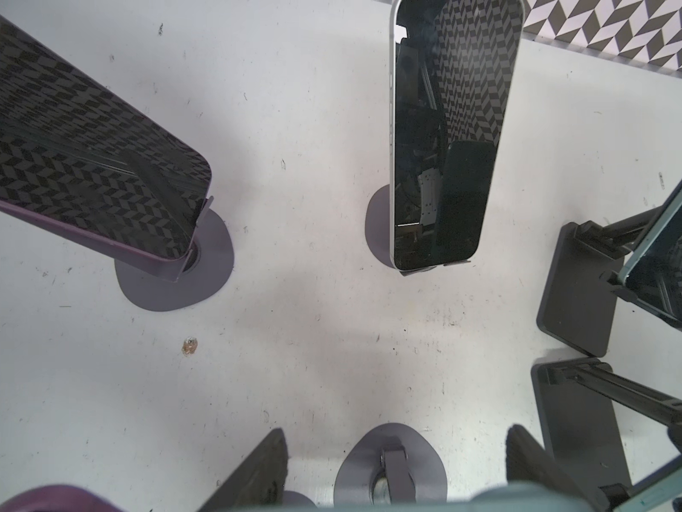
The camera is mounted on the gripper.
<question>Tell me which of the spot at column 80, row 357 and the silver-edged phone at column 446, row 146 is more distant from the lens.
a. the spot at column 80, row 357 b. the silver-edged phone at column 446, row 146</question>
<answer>a</answer>
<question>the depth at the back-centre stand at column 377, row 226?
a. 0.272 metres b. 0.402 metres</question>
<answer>a</answer>
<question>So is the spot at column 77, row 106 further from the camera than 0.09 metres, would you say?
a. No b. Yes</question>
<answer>b</answer>
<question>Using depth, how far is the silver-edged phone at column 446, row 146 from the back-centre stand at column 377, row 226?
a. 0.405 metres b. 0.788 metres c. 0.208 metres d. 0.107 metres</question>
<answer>d</answer>
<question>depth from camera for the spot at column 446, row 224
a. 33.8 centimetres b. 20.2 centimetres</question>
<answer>b</answer>
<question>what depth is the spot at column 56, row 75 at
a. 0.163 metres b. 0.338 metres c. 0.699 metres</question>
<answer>a</answer>
